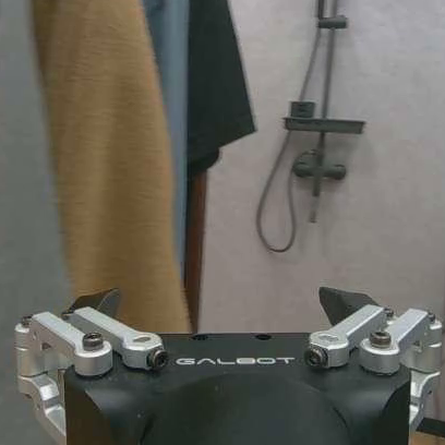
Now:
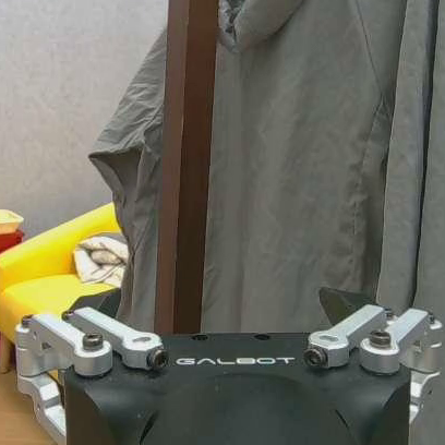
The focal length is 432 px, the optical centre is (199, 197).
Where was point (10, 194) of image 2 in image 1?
out of view
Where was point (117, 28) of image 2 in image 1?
out of view
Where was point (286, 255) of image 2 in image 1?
out of view
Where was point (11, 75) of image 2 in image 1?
out of view
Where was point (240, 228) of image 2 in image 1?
out of view
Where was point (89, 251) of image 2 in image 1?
out of view
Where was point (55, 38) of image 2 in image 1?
out of view
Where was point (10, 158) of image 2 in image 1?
out of view
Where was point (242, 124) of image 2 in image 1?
out of view
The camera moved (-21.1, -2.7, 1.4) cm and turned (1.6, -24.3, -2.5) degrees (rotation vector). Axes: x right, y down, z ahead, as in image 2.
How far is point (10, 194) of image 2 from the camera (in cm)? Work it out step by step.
In image 1: out of view, so can't triangulate
Depth ≈ 203.4 cm
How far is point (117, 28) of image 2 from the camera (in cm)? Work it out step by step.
In image 1: out of view, so can't triangulate
Depth ≈ 231.1 cm
